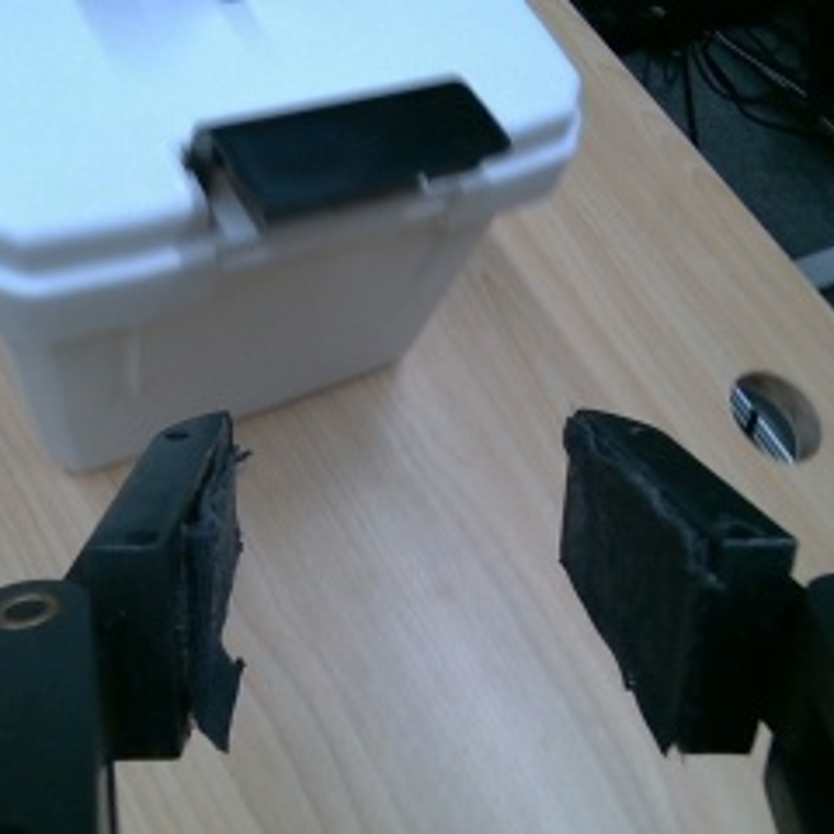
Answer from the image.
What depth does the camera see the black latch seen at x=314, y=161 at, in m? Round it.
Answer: 0.17m
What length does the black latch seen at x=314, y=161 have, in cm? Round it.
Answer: 8cm
